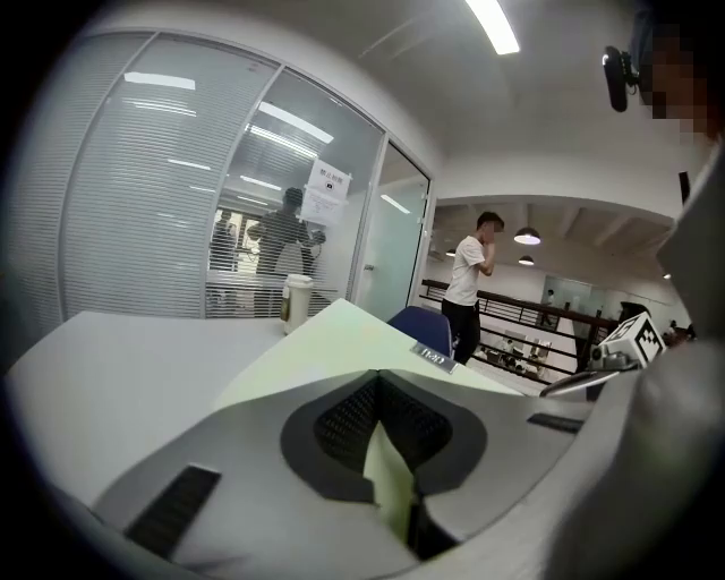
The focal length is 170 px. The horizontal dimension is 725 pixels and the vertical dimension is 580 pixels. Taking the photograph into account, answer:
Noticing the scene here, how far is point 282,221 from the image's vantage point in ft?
3.210

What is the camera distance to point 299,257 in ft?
3.667

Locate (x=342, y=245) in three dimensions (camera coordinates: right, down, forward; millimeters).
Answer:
(-224, -334, 1333)

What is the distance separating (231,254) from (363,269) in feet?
3.235

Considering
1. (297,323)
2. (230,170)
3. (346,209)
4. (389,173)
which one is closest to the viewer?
(297,323)

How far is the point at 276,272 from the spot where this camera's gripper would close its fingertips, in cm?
112.4

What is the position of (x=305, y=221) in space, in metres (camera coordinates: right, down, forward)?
(-0.444, -0.446, 1.079)

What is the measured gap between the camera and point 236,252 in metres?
0.839

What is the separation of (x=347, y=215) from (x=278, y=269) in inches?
26.23

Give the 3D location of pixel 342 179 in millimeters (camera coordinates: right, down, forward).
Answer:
(-214, -819, 1170)

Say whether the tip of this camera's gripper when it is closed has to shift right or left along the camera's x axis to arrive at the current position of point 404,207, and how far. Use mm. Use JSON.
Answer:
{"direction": "right", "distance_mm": 362}

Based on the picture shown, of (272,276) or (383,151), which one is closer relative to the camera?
(272,276)

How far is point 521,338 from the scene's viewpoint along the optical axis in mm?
1947

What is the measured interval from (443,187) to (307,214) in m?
1.869

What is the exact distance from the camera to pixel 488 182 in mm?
1590

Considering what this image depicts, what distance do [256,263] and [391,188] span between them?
1.372 m

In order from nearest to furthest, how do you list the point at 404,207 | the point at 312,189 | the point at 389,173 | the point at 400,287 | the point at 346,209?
the point at 312,189 < the point at 346,209 < the point at 389,173 < the point at 404,207 < the point at 400,287

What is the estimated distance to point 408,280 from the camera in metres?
2.064

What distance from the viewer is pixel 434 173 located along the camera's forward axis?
1.890 m

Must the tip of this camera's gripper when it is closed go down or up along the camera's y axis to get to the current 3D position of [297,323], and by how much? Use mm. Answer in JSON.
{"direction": "down", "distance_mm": 58}

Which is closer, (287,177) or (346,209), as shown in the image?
(287,177)

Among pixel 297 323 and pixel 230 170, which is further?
pixel 230 170

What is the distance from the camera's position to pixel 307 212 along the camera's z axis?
106.7cm

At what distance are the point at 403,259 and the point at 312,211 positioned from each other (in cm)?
116.3

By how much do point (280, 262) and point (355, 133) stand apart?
120.1 cm

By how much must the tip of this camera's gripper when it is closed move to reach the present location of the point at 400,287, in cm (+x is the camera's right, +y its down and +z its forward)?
(34.2, -5.1, 188.4)

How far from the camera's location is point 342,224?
4.207 feet
